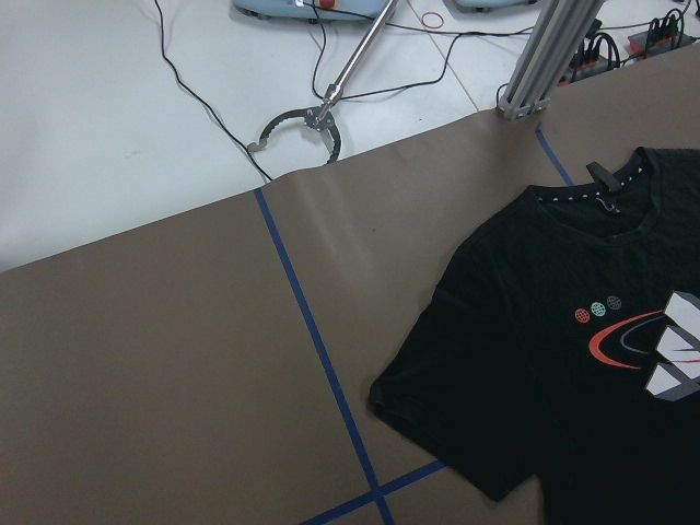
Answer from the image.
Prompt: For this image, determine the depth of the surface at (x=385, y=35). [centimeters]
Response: 91.9 cm

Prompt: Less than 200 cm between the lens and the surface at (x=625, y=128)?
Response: yes

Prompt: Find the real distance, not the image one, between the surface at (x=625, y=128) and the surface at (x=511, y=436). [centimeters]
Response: 47.3 cm

